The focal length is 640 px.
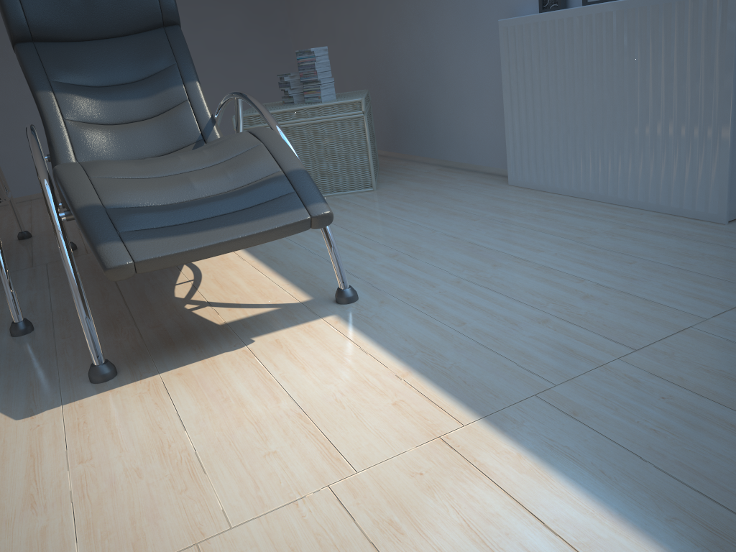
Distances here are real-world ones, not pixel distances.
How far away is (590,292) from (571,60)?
128 cm

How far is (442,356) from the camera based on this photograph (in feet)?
5.32

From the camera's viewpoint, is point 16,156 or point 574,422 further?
point 16,156

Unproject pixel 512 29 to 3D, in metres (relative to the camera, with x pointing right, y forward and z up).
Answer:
(0.67, 2.96, 1.14)

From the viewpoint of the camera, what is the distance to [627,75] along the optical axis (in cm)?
246

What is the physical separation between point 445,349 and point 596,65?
5.16 feet

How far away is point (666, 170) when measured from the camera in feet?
7.95

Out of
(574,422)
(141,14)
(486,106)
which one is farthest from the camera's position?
(486,106)

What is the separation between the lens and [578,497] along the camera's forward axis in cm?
108

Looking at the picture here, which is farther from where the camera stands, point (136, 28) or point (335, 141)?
point (335, 141)

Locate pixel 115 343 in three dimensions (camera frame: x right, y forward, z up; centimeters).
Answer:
(-79, 200, -21)

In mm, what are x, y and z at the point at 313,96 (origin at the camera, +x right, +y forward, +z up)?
(-308, 3620, 1018)

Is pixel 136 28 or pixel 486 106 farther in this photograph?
pixel 486 106

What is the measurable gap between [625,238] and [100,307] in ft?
6.28

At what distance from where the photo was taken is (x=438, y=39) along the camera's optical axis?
3705mm

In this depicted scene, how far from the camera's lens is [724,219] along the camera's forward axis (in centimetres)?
226

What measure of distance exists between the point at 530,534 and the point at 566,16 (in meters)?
2.28

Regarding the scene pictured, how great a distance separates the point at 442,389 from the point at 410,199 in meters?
1.93

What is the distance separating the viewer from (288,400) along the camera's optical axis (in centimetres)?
152

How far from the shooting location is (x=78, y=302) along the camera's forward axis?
5.77 feet

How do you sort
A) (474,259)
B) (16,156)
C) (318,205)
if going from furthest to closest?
(16,156) > (474,259) > (318,205)

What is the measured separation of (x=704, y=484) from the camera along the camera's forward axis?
1.07m

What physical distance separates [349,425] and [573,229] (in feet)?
4.73
